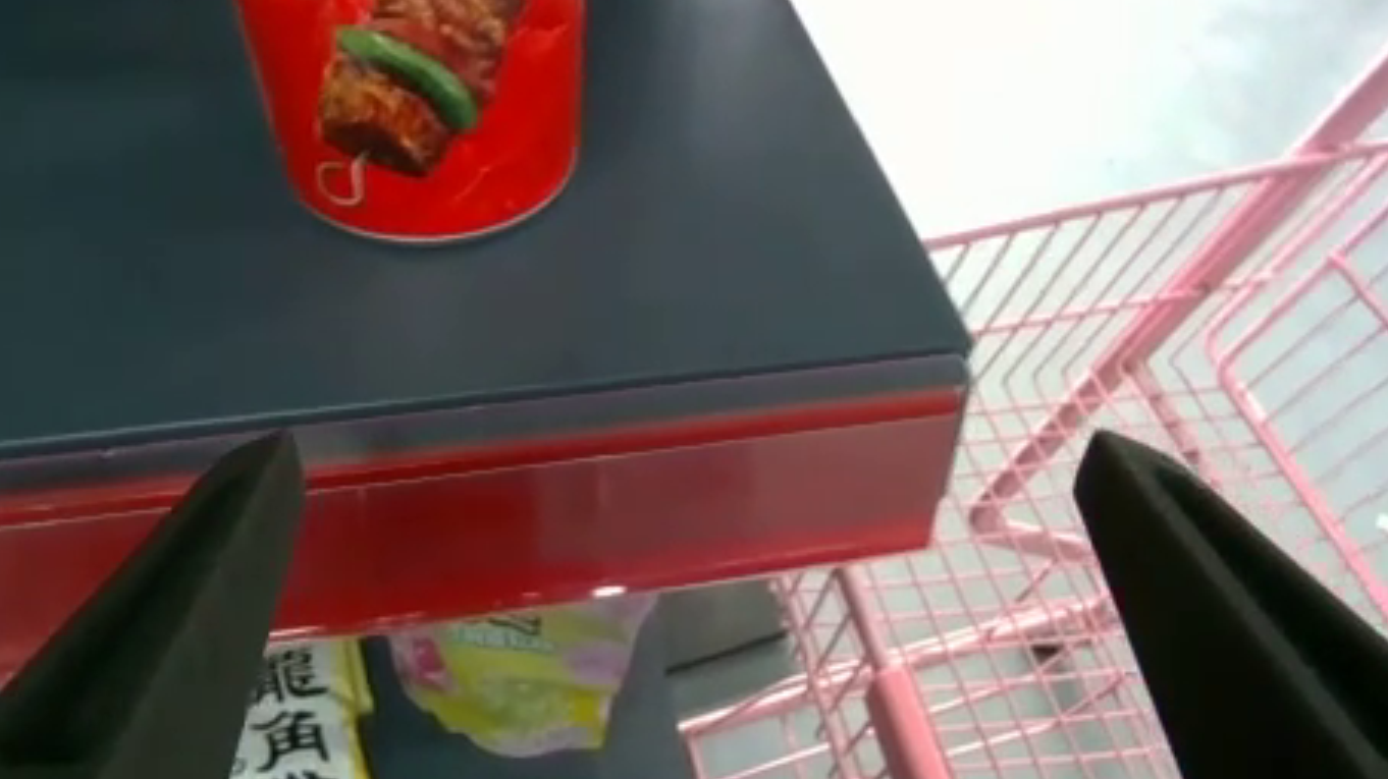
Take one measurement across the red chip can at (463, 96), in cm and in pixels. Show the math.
True size ≈ 6.5 cm
Edges: (264, 96), (579, 96)
Size in the image = 579 - 264 = 315 px
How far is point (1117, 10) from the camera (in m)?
1.918
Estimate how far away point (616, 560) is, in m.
0.225
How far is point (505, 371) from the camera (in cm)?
20.1
